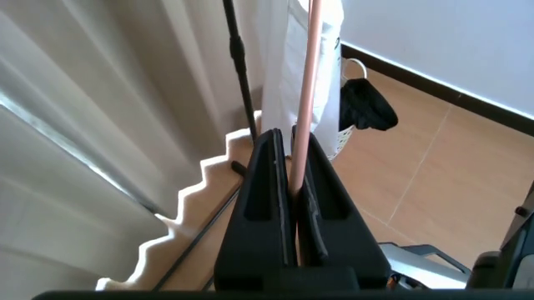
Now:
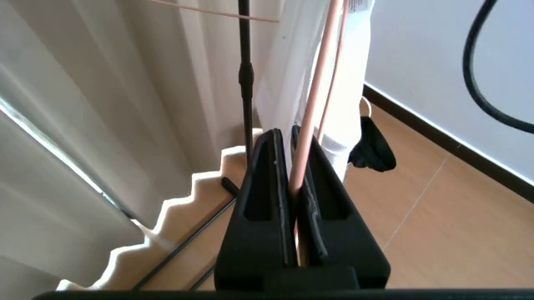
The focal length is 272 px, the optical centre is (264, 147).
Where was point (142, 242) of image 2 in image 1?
[166, 233]
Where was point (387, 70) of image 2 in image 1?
[377, 31]
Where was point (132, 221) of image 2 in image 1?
[154, 215]
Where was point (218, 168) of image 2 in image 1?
[224, 152]
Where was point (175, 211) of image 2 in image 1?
[191, 199]
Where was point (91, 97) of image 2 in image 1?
[96, 96]
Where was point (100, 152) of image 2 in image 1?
[113, 149]
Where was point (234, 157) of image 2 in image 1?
[240, 140]
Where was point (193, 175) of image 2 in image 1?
[202, 162]
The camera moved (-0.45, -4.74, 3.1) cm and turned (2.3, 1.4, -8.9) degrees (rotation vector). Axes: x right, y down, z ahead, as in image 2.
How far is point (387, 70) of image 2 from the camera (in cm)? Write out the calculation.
Match in image 1: (377, 31)
Lens distortion: small
Corrected for the turn = (377, 31) rotated by (-2.3, -1.4, 8.9) degrees = (383, 63)
Disparity in y = 63 - 70 = -7 px, too small to triangulate
Estimated depth ≈ 140.1 cm
